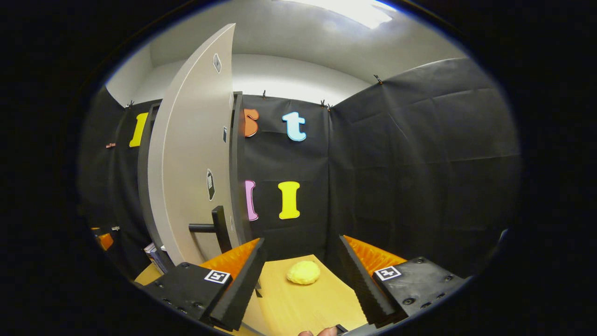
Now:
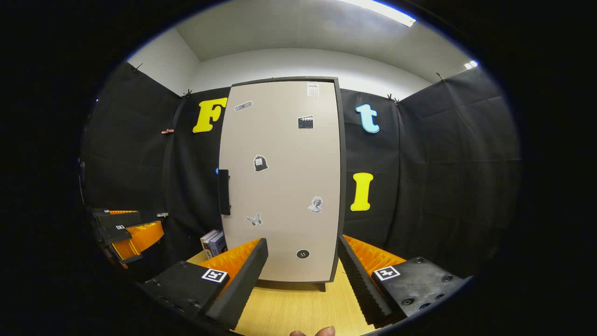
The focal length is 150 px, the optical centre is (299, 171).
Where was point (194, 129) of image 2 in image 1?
[130, 144]
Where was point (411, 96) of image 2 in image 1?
[344, 101]
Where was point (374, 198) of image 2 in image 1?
[303, 205]
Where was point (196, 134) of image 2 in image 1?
[131, 149]
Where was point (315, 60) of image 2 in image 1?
[252, 65]
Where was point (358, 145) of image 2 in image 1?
[283, 154]
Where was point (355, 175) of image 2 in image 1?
[280, 184]
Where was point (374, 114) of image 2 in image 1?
[302, 121]
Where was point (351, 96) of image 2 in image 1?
[279, 104]
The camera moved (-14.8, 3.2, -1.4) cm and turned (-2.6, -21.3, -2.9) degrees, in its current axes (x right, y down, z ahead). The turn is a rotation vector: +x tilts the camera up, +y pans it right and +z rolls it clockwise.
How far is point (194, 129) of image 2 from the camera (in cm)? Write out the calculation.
Match in image 1: (130, 144)
Lens distortion: too large to triangulate
Depth by eye ≈ 90.4 cm
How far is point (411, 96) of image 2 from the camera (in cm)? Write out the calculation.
Match in image 1: (344, 101)
Lens distortion: too large to triangulate
Depth by eye ≈ 73.0 cm
